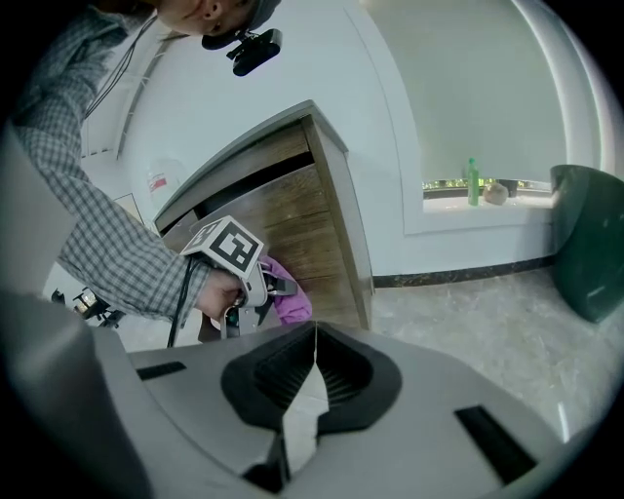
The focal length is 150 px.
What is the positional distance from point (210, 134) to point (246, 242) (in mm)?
1066

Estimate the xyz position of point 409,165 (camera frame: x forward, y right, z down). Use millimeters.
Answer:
(524, 428, -370)

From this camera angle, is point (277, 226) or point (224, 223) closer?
point (224, 223)

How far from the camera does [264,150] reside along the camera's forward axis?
0.228 metres

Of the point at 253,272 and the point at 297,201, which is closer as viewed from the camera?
the point at 253,272

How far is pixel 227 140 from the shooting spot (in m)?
0.691

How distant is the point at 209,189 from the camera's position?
303 millimetres

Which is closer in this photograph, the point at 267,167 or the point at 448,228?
the point at 267,167

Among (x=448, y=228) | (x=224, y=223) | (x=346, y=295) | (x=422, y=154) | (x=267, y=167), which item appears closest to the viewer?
(x=224, y=223)

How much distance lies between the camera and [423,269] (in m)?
0.724

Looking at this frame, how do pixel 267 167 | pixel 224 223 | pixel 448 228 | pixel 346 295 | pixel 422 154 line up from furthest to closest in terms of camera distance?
pixel 448 228
pixel 422 154
pixel 346 295
pixel 267 167
pixel 224 223

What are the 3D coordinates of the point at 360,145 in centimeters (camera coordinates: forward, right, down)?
(54.9, 20.9, -45.5)

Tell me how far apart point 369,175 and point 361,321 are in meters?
0.593

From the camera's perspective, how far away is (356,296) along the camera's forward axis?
31.6 cm

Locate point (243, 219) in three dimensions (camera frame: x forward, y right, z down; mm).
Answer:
(290, -146, -63)

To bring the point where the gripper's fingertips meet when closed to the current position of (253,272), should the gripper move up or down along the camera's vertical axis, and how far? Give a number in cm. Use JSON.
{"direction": "up", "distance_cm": 2.2}

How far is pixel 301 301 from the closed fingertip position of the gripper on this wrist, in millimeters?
189

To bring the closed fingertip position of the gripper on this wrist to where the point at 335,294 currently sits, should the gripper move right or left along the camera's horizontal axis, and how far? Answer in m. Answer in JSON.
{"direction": "right", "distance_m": 0.060}

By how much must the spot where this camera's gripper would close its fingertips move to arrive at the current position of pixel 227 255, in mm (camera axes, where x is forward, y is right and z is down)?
(55, -95, -45)

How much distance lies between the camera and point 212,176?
0.284m

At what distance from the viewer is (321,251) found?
0.286 meters

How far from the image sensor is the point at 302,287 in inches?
13.18

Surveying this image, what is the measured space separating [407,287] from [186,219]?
3.675 feet

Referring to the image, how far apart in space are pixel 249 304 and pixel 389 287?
890 mm

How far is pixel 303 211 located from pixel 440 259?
33.22 inches

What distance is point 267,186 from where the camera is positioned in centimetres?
25.1

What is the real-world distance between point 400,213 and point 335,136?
1.595ft
